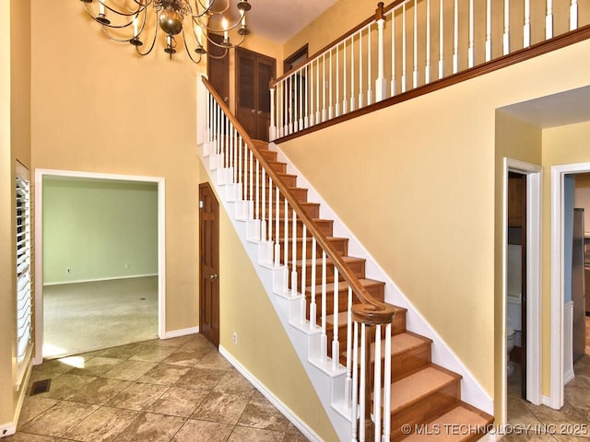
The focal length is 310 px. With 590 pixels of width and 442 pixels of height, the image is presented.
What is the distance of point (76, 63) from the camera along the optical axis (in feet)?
11.6

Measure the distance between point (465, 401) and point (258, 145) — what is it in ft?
12.4

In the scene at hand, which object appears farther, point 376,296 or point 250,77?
point 250,77

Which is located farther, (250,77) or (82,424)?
(250,77)

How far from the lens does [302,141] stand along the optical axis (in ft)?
13.4

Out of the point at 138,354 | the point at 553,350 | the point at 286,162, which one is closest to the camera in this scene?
the point at 553,350

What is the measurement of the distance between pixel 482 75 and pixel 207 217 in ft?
10.7

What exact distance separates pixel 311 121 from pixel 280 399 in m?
3.13

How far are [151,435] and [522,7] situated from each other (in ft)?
15.8

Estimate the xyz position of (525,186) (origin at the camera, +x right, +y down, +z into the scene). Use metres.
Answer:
(2.00, -0.30, 2.69)

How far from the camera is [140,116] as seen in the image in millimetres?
3945

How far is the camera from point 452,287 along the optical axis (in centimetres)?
249

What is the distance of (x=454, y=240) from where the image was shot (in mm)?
2457

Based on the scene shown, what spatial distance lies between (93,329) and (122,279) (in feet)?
12.9

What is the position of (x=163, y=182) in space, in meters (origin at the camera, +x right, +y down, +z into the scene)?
(-1.74, -0.51, 4.09)

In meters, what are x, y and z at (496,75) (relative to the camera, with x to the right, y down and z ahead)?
(1.44, -1.04, 2.21)

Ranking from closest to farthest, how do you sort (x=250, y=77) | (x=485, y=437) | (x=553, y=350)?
(x=485, y=437), (x=553, y=350), (x=250, y=77)

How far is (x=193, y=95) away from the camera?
4.30 meters

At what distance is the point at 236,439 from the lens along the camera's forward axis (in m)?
2.27

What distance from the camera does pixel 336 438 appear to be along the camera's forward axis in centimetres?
204

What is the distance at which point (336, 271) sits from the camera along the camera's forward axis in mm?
2053

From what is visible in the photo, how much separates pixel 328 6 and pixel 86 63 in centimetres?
364

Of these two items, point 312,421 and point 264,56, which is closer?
point 312,421
